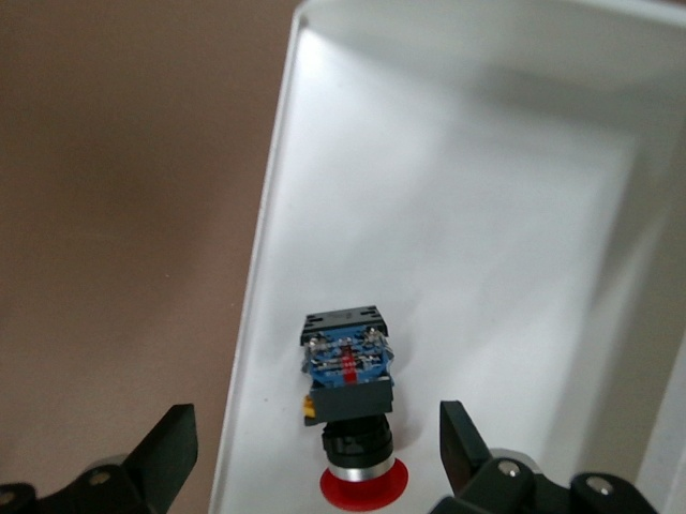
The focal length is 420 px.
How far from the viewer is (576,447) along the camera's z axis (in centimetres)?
25.0

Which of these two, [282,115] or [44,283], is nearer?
[282,115]

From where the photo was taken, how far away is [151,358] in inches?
13.59

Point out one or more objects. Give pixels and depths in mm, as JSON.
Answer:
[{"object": "open white drawer", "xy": [461, 214], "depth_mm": 223}, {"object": "red button", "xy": [348, 391], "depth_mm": 179}]

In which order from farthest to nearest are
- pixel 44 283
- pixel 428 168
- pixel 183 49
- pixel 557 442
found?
1. pixel 44 283
2. pixel 183 49
3. pixel 557 442
4. pixel 428 168

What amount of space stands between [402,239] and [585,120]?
0.11 metres

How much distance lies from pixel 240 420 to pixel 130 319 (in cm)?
15.8

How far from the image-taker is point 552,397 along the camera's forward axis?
244mm

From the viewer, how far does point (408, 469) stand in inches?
9.65

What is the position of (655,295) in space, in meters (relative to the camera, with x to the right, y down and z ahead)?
(0.164, 0.019, 0.217)

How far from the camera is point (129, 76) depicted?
30.8cm

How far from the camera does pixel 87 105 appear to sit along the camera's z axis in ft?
1.02

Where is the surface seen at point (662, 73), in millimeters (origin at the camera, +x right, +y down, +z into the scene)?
(132, -77, 171)

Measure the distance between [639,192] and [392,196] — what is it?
0.443 feet

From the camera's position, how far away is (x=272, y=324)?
0.758ft

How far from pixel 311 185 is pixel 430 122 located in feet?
0.21

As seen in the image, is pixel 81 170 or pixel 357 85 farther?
pixel 81 170

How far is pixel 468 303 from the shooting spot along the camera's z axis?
234 mm
